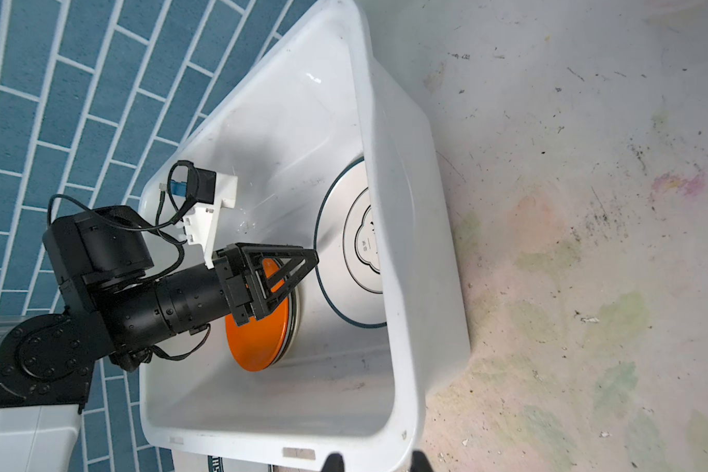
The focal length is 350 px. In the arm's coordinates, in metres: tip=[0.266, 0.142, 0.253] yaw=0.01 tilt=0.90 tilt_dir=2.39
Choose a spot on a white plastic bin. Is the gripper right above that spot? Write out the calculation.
White plastic bin: at (318, 109)
Where the gripper would land: (574, 365)
Gap right in the image ~ -0.205 m
Gap up in the image ~ 0.235 m
Image right, in the arm's axes = (cos(yaw), sin(yaw)) = (cos(0.01), sin(0.01)) = (1.000, 0.010)
Image up, in the arm's axes = (-sin(yaw), cos(yaw)) = (-0.010, 1.000)
Move = gap right * image right + gap up * image up = -0.205 * (1.000, 0.010) + 0.235 * (-0.010, 1.000) = (-0.207, 0.233) m
Target = tip + move = (0.266, 0.142) + (-0.207, 0.233) = (0.059, 0.375) m
Length of the move = sqrt((-0.207)**2 + 0.233**2) = 0.312 m
Lined up (within 0.02 m)? 0.312 >= 0.02, so no
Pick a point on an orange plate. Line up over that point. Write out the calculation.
Orange plate: at (256, 340)
Where the gripper would land: (574, 365)
Gap right in the image ~ -0.378 m
Gap up in the image ~ 0.000 m
Image right, in the arm's axes = (cos(yaw), sin(yaw)) = (cos(0.01), sin(0.01)) = (1.000, 0.010)
Image up, in the arm's axes = (-sin(yaw), cos(yaw)) = (-0.010, 1.000)
Move = gap right * image right + gap up * image up = -0.378 * (1.000, 0.010) + 0.000 * (-0.010, 1.000) = (-0.378, -0.004) m
Target = tip + move = (0.266, 0.142) + (-0.378, -0.004) = (-0.112, 0.138) m
Length of the move = sqrt((-0.378)**2 + (-0.004)**2) = 0.378 m
Lined up before the move (within 0.02 m)? 0.378 >= 0.02, so no
